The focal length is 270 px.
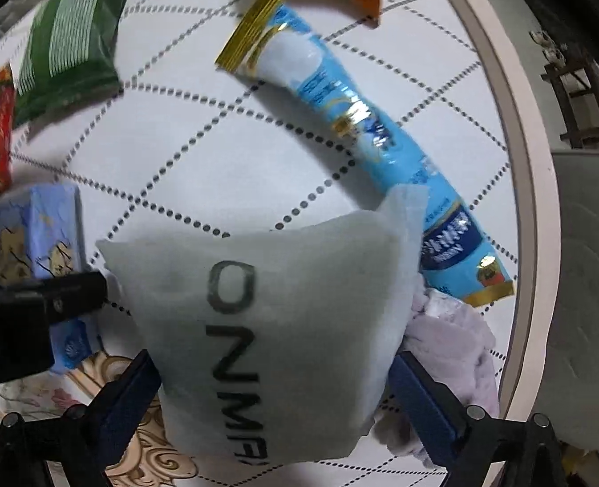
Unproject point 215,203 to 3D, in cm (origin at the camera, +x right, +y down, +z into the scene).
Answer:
(-3.1, -1.5, 9.9)

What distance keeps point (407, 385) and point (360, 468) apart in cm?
8.7

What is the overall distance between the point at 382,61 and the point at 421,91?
0.021 m

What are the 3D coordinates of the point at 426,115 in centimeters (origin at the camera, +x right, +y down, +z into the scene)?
(5.6, -5.7, 10.1)

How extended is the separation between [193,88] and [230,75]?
1.6 centimetres

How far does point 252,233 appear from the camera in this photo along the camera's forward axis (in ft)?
0.321

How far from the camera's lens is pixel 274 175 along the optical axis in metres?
0.100

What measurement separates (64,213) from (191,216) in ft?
0.228

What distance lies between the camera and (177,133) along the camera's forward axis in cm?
9.5

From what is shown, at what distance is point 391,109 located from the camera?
0.100 metres

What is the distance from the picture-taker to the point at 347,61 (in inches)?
3.80

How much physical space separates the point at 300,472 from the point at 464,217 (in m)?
0.156

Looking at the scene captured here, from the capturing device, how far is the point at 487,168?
10.5cm

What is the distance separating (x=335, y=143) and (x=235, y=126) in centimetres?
3.8

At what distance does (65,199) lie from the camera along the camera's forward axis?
0.093 meters

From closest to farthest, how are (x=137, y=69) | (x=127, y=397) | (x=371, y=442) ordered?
(x=127, y=397), (x=137, y=69), (x=371, y=442)

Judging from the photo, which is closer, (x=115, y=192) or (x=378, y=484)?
(x=115, y=192)

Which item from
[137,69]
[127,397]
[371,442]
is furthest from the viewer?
[371,442]

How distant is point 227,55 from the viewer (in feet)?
0.305

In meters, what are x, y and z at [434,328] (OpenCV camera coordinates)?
(0.056, 0.033, 0.099)

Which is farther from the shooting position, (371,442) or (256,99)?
(371,442)

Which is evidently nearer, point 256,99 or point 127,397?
point 127,397

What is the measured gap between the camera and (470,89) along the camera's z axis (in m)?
0.101
